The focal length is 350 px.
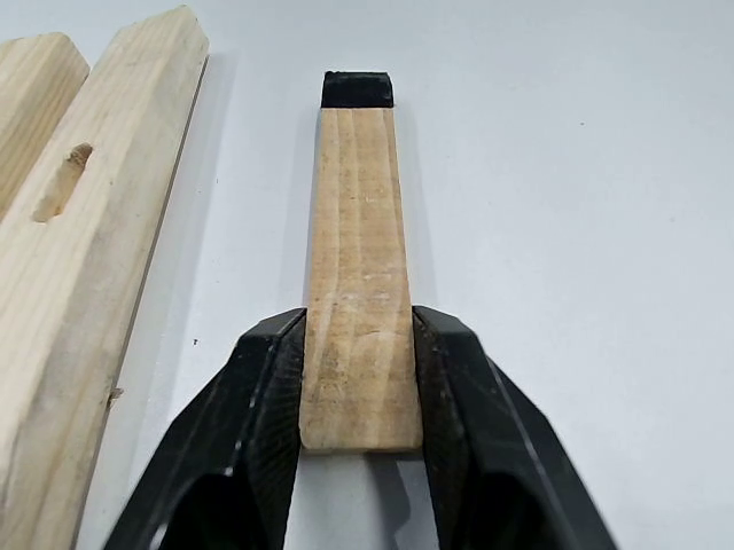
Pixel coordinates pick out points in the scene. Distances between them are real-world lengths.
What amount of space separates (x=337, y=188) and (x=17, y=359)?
0.316 ft

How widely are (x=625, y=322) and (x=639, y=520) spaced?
0.054 meters

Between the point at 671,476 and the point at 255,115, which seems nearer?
the point at 671,476

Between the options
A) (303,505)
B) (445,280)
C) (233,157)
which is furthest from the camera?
(233,157)

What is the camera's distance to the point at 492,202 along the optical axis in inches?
5.12

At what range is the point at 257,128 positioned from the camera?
152 mm

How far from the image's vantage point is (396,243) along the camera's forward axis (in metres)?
0.109

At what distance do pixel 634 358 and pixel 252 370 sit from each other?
0.107 meters

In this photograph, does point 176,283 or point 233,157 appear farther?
point 233,157

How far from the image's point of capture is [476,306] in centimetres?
11.2

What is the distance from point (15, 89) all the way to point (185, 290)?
0.363 ft

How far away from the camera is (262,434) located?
0.061 meters

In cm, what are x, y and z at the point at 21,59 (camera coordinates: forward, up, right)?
(14.2, 10.1, -14.4)

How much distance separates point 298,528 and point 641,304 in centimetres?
11.9

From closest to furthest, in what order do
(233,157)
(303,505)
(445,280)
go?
1. (303,505)
2. (445,280)
3. (233,157)

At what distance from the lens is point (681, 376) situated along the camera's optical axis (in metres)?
0.099

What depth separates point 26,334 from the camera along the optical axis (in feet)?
0.269

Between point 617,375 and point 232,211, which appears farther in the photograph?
point 232,211

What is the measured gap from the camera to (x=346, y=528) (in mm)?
85

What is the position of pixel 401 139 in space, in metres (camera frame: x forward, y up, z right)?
(0.147, 0.067, 0.017)

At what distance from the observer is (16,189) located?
0.124 metres

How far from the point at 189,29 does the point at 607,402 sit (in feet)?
0.713

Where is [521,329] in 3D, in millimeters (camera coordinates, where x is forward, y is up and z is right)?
(108, -10, 49)
